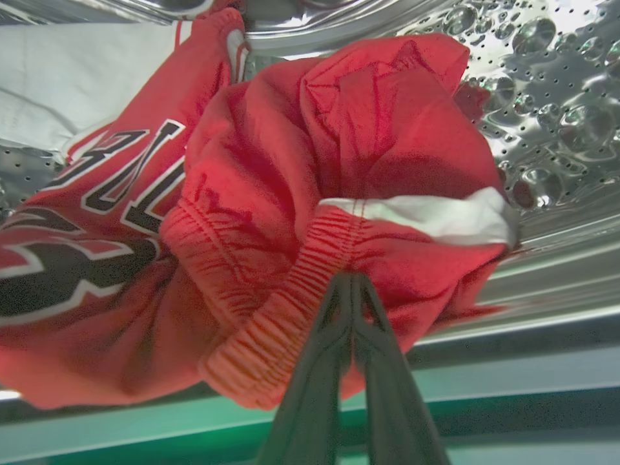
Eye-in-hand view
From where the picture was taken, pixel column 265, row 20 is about 30 cm away.
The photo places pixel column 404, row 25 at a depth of 26 cm.
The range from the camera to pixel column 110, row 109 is 26 cm.
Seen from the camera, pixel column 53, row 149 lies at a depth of 25 cm.
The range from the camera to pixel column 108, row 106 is 27 cm.
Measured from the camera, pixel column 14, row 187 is 24 cm away.
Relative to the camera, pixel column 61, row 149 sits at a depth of 25 cm.
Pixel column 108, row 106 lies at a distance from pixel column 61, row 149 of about 5 cm.
